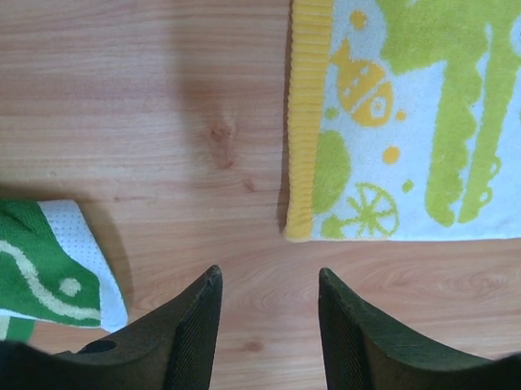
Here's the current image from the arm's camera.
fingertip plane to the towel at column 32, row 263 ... 3.9 cm
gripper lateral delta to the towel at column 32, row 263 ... 13.6 cm to the left
